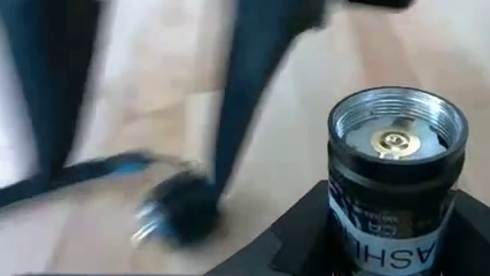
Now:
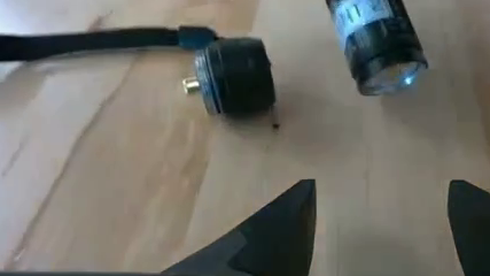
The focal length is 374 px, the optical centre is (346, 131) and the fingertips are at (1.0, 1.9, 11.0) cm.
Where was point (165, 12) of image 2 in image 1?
[101, 135]
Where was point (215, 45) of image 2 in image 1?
[154, 177]
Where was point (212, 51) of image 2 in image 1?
[163, 195]
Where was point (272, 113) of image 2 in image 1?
[220, 224]
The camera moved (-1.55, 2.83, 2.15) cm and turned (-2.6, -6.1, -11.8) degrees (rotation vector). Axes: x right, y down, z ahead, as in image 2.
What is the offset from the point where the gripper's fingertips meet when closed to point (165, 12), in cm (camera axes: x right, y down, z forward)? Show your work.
In image 1: (101, 135)
Lens distortion: small
With the camera's turn undone = (101, 135) rotated by (2.6, 6.1, 11.8) degrees = (159, 75)
Disparity in y = 75 - 12 = 63 px
Pixels from centre = 75 - 131 = -56 px
Depth = (focal length * move down - pixels from centre * move ahead) / disparity = (374 * 2.83 - (-56) * 2.15) / 63 = (1058.42 - (-120.4)) / 63 = 1178.82 / 63 = 18.7 cm
Right of the camera ≈ -9.2 cm
Down from the camera ≈ -6.1 cm
Offset = (right, down, depth) - fingertips = (-9.2, -6.1, 18.7) - (1.0, 1.9, 11.0) = (-10.2, -8.0, 7.7) cm
Between the fingers? no
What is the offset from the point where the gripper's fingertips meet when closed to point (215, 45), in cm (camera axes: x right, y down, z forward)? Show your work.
In image 1: (154, 177)
Lens distortion: small
With the camera's turn undone = (154, 177) rotated by (2.6, 6.1, 11.8) degrees = (199, 124)
Disparity in y = 124 - 45 = 79 px
Pixels from centre = 124 - 131 = -7 px
Depth = (focal length * move down - pixels from centre * move ahead) / disparity = (374 * 2.83 - (-7) * 2.15) / 79 = (1058.42 - (-15.05)) / 79 = 1073.47 / 79 = 13.6 cm
Right of the camera = (x - centre x) * depth / focal length = (215 - 346) * 13.6 / 374 = -4.8 cm
Down from the camera = (y - centre y) * depth / focal length = (45 - 131) * 13.6 / 374 = -3.1 cm
Offset = (right, down, depth) - fingertips = (-4.8, -3.1, 13.6) - (1.0, 1.9, 11.0) = (-5.8, -5.0, 2.6) cm
Between the fingers? no
